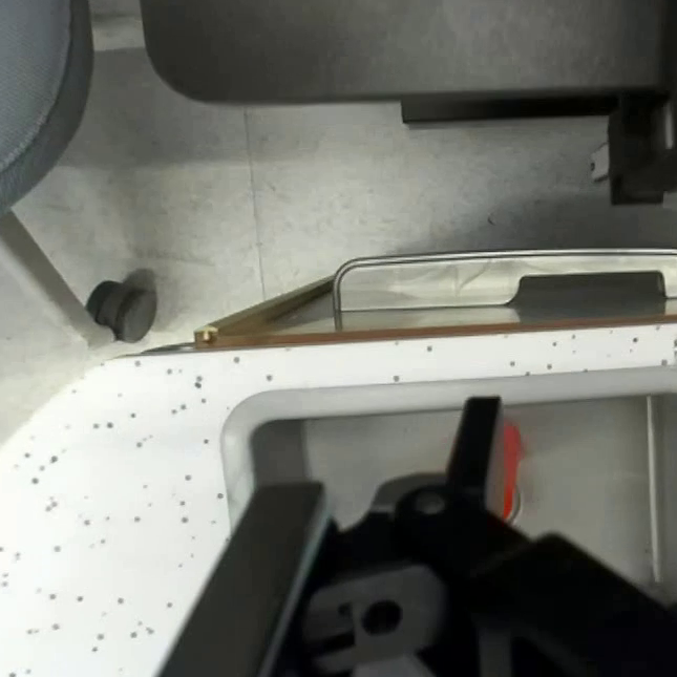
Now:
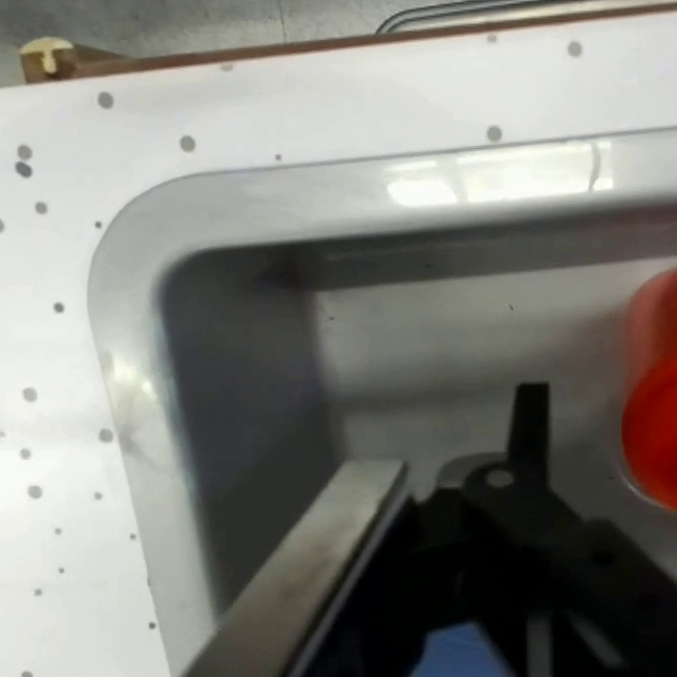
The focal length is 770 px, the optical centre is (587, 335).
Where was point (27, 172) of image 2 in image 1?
[199, 386]
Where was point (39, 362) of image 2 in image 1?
[194, 463]
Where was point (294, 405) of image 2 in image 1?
[295, 479]
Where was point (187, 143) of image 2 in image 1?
[269, 377]
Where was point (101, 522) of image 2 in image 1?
[213, 534]
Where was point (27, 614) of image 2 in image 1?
[174, 576]
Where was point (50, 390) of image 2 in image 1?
[197, 476]
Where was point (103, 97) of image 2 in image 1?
[235, 358]
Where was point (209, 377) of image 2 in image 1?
[265, 470]
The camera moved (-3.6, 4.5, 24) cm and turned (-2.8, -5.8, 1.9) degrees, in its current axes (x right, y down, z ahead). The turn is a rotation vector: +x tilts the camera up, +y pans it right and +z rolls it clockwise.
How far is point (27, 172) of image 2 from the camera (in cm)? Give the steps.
Match in image 1: (199, 386)
Lens distortion: small
Without the rotation = (199, 386) rotated by (2.8, 5.8, -1.9) degrees = (294, 358)
Parallax in x = 294 - 27 = 267 px
Pixels from centre = 294 - 587 = -293 px
Depth = (focal length * move right - pixels from centre * move ahead) / parallax = (770 * (-3.6) - (-293) * 24) / 267 = (-2772 - (-7032)) / 267 = 4260 / 267 = 16.0 cm
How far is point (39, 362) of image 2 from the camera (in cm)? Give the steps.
Match in image 1: (194, 463)
Lens distortion: small
Without the rotation = (194, 463) rotated by (2.8, 5.8, -1.9) degrees = (294, 431)
Parallax in x = 294 - 39 = 255 px
Pixels from centre = 294 - 587 = -293 px
Depth = (focal length * move right - pixels from centre * move ahead) / parallax = (770 * (-3.6) - (-293) * 24) / 255 = (-2772 - (-7032)) / 255 = 4260 / 255 = 16.7 cm
